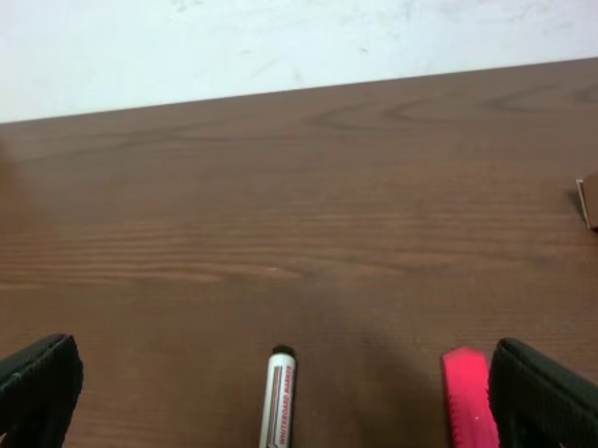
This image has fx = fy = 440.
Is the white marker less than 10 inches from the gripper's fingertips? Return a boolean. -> true
